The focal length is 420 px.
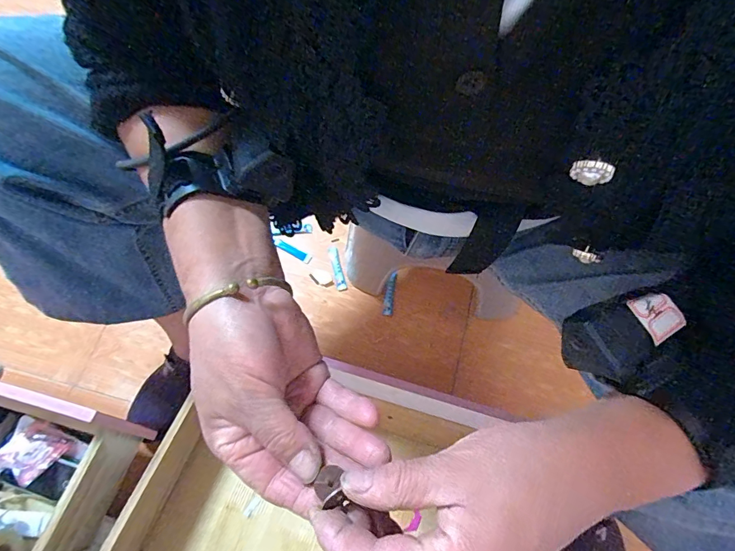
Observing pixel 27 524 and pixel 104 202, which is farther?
pixel 27 524

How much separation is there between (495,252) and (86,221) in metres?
0.370

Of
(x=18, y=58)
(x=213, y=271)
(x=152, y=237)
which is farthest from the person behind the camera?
(x=152, y=237)

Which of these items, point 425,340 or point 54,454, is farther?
point 425,340

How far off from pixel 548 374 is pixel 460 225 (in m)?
0.429

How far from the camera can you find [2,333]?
711 mm

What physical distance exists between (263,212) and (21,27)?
252mm

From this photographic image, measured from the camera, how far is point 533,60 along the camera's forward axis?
0.319 m

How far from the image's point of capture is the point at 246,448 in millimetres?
213

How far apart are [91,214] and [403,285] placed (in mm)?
444

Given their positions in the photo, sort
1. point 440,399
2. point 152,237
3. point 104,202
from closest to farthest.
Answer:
point 104,202 → point 152,237 → point 440,399

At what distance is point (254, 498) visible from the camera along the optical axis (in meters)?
0.542

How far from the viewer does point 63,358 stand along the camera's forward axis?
27.38 inches

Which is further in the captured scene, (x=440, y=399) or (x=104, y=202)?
(x=440, y=399)

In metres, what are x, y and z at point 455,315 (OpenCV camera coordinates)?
(0.151, 0.069, 0.694)

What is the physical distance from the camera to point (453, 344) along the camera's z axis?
680 mm

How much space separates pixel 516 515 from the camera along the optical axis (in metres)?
0.160

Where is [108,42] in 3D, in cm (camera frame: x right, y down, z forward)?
(-14.7, -13.3, 25.5)

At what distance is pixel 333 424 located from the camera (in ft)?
0.742

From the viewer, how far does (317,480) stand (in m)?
0.201

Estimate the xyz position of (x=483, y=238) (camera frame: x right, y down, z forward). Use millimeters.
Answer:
(100, -31, 352)

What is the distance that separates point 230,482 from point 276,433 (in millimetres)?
423

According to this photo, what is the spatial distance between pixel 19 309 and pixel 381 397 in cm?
63.5
